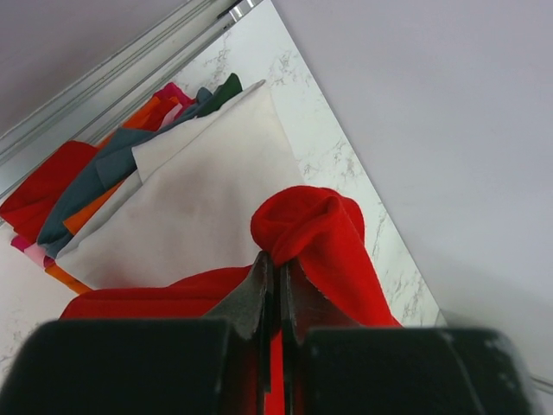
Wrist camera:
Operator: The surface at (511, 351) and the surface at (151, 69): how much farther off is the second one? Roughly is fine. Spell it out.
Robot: forty centimetres
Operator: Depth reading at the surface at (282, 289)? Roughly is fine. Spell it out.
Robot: nine centimetres
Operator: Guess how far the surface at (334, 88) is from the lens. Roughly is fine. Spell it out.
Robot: fifty-seven centimetres
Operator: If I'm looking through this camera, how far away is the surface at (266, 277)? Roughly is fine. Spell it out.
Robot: ten centimetres
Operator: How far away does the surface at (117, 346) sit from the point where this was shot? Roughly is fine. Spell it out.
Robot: three centimetres
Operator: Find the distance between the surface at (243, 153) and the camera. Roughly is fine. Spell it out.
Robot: thirty-two centimetres
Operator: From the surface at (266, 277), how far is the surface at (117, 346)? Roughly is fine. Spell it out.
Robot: seven centimetres
